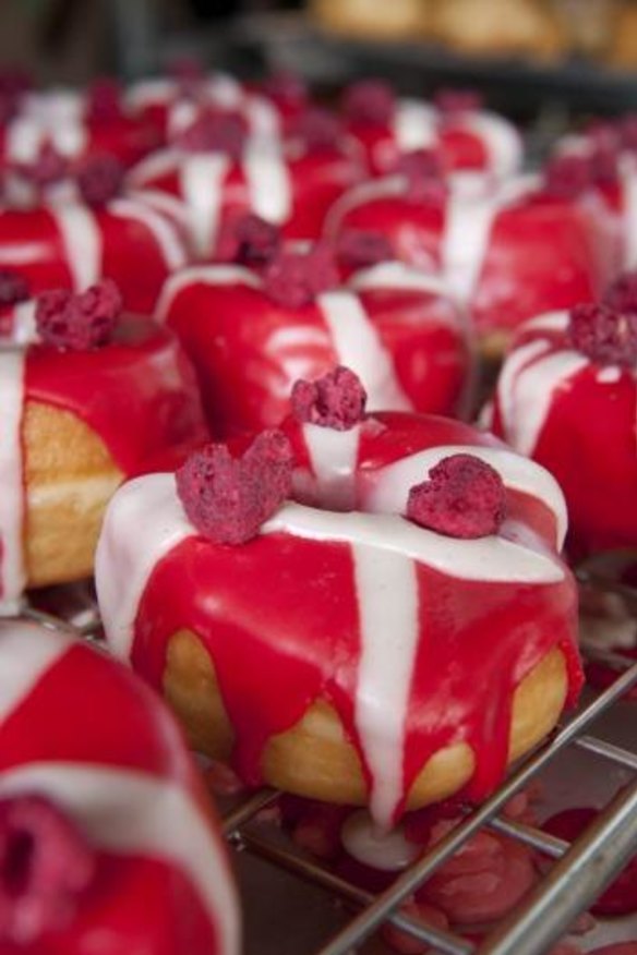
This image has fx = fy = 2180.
<question>How wide must the gripper open to fit around the freeze-dried raspberry piece seen at [236, 487], in mm? Roughly is fine.</question>
<answer>22mm.</answer>
<question>width of the doughnut seen at [348, 601], in mm? Roughly is fine.</question>
<answer>88mm.</answer>
<question>What's the actual width across the white icing drip seen at [385, 668], in mm? Roughly is fine.</question>
<answer>9mm.</answer>
<question>Give the 3D distance separating the doughnut seen at [348, 601] and the freeze-dried raspberry piece seen at [236, 487]. I need it in mm. Roughly is fine.</question>
<answer>29mm.</answer>
<question>Depth of the white icing drip seen at [385, 668] from the viewer, in mm? Roughly is fine.</question>
<answer>380mm.</answer>
<question>I want to know how far the doughnut seen at [348, 601] is from the camera. I need it in mm. Roughly is fine.</question>
<answer>385mm.</answer>
<question>Estimate depth: the freeze-dried raspberry piece seen at [236, 487]. I need it in mm. Roughly is fine.</question>
<answer>390mm.</answer>
